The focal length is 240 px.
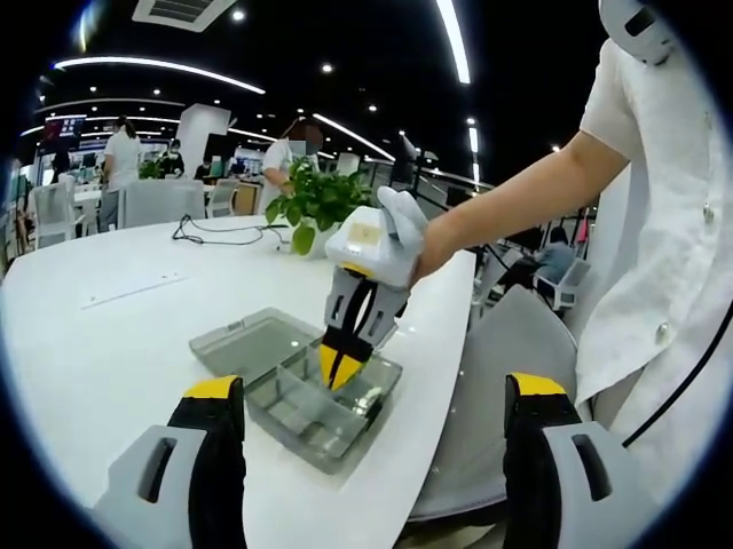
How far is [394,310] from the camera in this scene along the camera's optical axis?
0.226 metres

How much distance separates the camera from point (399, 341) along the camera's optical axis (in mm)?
424

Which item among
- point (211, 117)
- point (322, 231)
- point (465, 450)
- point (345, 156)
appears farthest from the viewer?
point (345, 156)

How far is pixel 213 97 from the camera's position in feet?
10.319

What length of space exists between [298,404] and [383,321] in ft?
0.466

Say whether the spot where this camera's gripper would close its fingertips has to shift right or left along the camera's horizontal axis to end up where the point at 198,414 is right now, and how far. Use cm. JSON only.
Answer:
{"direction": "left", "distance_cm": 6.7}

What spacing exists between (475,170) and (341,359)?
616.3cm

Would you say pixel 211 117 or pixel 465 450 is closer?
pixel 465 450

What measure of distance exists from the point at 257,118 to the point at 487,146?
16.861 ft

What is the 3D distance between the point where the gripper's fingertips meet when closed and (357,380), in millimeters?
209

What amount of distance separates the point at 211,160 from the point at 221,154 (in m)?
0.188

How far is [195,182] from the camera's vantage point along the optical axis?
0.922 meters

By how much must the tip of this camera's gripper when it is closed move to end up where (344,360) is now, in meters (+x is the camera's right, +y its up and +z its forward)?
(-0.031, -0.028, 0.111)

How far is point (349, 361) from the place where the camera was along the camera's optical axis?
0.739ft

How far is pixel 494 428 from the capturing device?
21.0 cm

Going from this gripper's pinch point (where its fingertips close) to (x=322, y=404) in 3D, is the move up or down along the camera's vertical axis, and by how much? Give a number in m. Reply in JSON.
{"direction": "down", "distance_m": 0.074}

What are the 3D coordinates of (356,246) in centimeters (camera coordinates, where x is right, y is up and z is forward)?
(-1.1, 2.0, 17.8)

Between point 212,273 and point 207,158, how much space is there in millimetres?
3589

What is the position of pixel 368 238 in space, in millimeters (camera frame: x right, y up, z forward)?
(-3, 26, 179)

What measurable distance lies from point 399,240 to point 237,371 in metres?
0.226

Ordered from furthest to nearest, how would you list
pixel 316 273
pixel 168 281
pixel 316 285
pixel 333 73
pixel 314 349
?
pixel 333 73, pixel 316 273, pixel 316 285, pixel 168 281, pixel 314 349

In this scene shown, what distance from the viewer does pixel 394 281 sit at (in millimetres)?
203

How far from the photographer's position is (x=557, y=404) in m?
0.061

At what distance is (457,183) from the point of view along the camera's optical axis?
16.802 feet

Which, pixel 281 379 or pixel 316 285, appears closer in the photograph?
pixel 281 379

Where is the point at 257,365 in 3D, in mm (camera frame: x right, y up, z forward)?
(-137, -109, 250)

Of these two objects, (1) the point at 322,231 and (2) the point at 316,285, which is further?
(1) the point at 322,231
